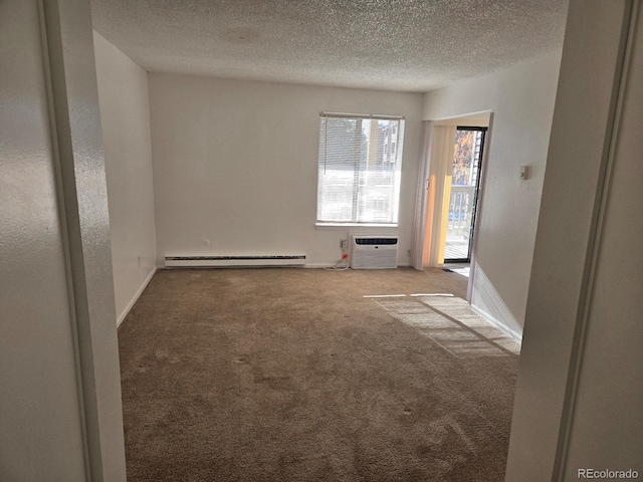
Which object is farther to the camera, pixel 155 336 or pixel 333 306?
pixel 333 306

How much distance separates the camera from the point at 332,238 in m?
5.78

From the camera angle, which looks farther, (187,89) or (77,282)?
(187,89)

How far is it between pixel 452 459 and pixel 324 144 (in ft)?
14.0

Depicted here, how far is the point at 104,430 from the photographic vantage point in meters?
1.04

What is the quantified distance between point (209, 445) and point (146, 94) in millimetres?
4226

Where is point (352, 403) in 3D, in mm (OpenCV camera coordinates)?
(193, 1024, 2580)

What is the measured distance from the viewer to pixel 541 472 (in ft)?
3.48

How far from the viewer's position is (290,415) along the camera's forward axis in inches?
95.9

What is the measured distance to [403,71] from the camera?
4.21 meters

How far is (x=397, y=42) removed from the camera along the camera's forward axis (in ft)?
10.2

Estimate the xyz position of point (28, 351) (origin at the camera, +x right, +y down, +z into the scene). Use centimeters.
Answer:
(-53, 20, 74)

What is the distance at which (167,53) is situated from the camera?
12.6 feet

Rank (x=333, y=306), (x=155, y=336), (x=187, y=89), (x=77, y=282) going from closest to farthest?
(x=77, y=282)
(x=155, y=336)
(x=333, y=306)
(x=187, y=89)

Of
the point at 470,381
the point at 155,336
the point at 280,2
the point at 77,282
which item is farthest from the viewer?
the point at 155,336

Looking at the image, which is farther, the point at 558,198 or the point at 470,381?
the point at 470,381

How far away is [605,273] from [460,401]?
79.5 inches

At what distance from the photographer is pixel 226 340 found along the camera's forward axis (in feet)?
11.1

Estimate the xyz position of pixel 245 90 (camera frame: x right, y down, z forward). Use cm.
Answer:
(-96, -191, 520)

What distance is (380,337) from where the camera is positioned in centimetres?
356

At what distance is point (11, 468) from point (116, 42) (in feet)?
12.1

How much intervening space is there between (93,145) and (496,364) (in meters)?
3.15

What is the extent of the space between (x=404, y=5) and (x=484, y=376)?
2.52 meters
